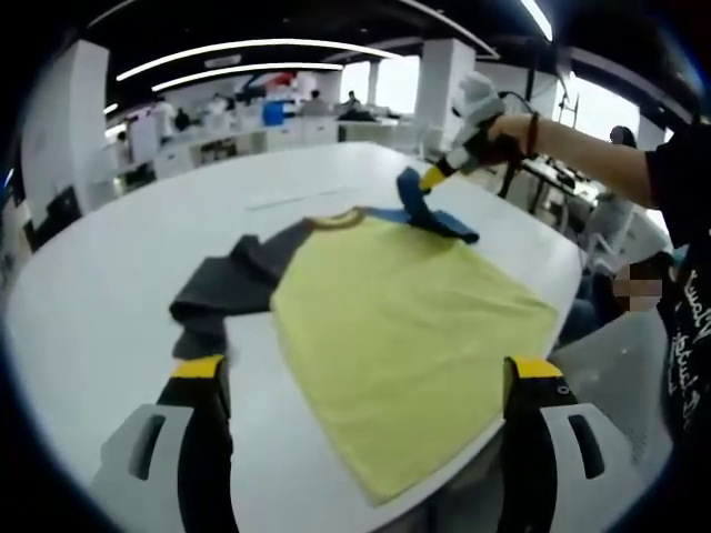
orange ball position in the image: Orange ball not found.
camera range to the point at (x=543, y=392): 0.061 metres.
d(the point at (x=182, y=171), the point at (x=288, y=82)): 4.777 metres.
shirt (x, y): (x=411, y=333)
